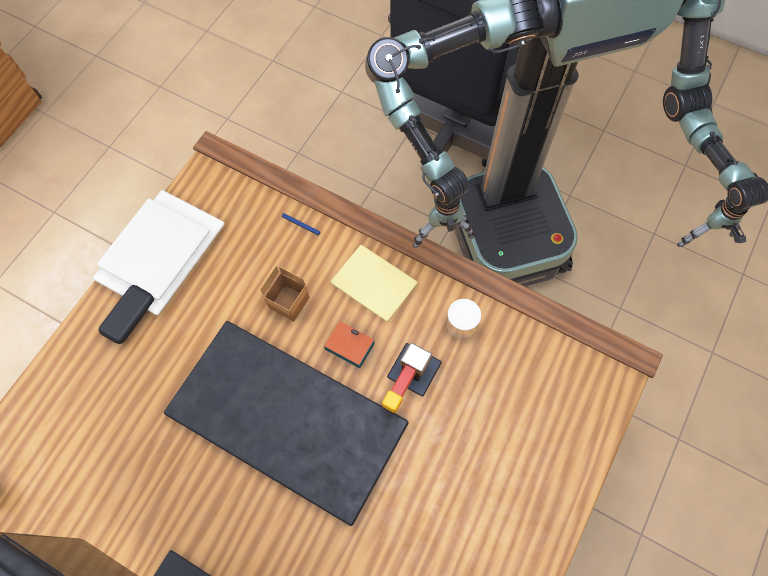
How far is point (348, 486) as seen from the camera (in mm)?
1796

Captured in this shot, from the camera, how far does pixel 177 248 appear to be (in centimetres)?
206.5

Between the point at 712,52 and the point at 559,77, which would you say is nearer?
the point at 559,77

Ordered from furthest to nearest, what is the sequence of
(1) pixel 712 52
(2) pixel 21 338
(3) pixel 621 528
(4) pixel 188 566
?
(1) pixel 712 52 → (2) pixel 21 338 → (3) pixel 621 528 → (4) pixel 188 566

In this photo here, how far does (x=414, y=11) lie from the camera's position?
222.9 cm

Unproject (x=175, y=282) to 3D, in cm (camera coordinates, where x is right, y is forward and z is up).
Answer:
(-63.5, 203.5, 1.7)

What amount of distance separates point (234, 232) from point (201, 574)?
39.22 inches

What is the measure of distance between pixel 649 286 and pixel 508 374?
4.017ft

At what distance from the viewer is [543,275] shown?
275.2cm

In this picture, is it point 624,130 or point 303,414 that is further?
point 624,130

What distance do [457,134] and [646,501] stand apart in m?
1.69

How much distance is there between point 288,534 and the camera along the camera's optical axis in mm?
1773

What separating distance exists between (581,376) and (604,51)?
88.4 centimetres

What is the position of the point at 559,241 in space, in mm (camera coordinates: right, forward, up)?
(697, 2653, 185)

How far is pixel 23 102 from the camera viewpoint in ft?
10.35

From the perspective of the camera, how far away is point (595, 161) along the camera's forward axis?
3086 mm

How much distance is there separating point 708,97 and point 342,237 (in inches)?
43.18

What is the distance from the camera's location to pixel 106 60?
10.993 feet

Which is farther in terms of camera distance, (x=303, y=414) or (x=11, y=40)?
(x=11, y=40)

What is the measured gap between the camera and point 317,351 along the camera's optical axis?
1.96m

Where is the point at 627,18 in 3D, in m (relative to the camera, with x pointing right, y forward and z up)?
(0.570, 1.565, 0.631)

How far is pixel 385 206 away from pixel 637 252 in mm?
1121

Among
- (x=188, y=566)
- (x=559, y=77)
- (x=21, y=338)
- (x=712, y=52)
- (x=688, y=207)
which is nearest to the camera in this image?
(x=188, y=566)
